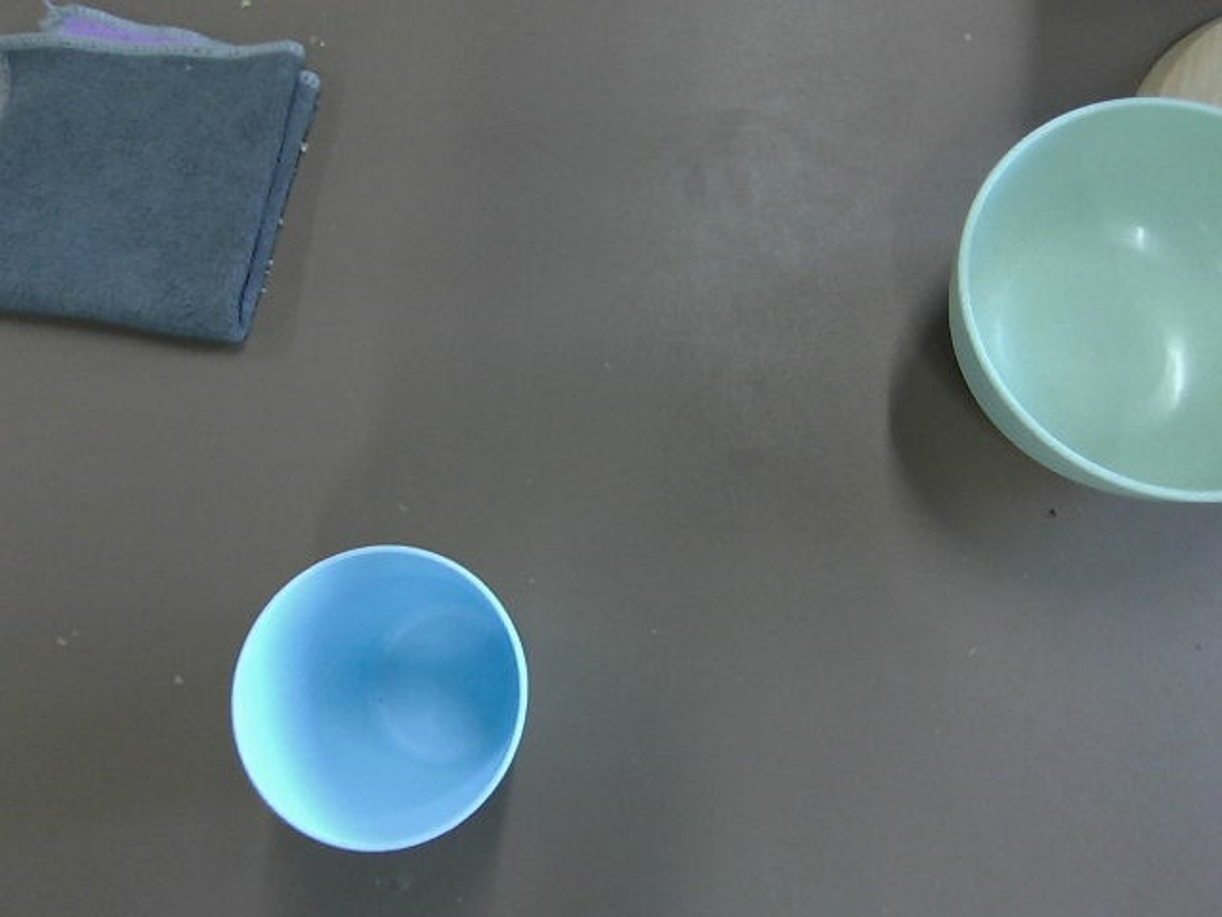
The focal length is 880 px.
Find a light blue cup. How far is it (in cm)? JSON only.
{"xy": [379, 679], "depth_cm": 30.6}
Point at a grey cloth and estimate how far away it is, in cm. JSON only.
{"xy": [149, 142], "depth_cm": 34.8}
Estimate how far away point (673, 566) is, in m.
0.316
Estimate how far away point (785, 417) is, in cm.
32.7
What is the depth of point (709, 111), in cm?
35.4
